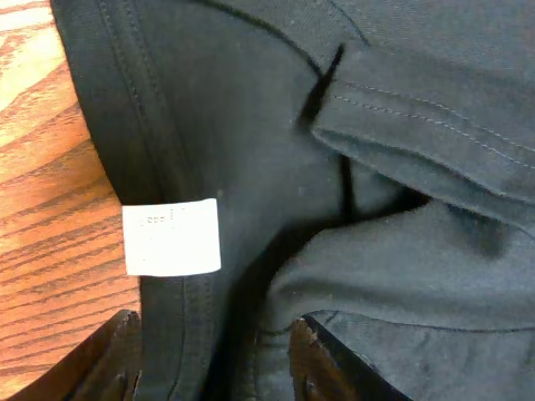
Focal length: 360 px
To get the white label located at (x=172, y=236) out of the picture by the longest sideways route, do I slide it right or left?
Right.
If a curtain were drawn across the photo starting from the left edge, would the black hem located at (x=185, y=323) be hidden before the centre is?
Yes.
